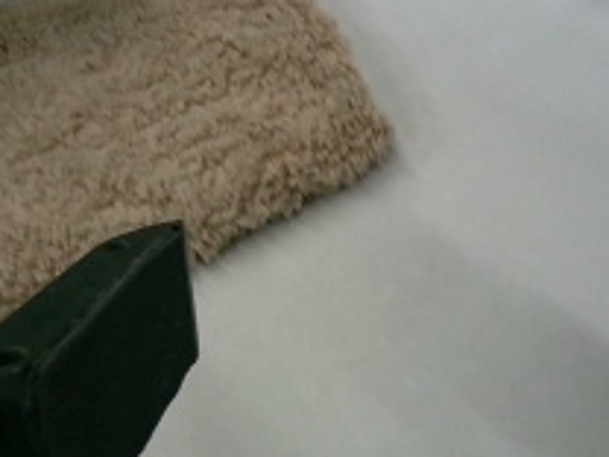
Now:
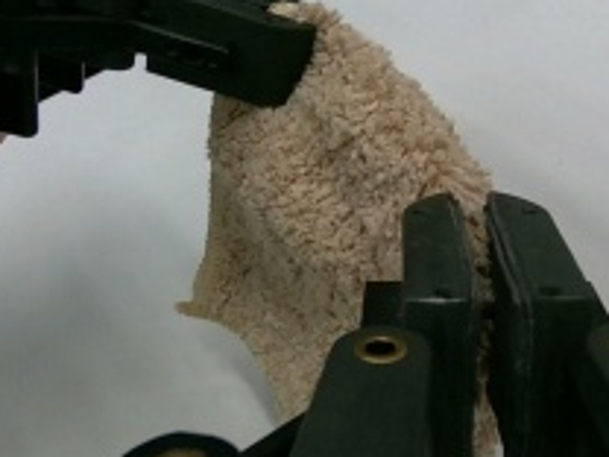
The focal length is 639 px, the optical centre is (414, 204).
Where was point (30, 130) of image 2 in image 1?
moved
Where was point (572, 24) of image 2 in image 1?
out of view
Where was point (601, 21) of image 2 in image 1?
out of view
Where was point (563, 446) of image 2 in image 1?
on the gripper
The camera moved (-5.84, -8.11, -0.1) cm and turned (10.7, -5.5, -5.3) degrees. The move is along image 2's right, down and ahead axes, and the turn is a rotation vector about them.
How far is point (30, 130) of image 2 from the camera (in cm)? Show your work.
Same point in image 1: it moved, so can't triangulate
Estimated depth ≈ 16.7 cm
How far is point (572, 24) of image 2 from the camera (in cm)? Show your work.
Same point in image 1: out of view, so can't triangulate
Estimated depth ≈ 37.8 cm
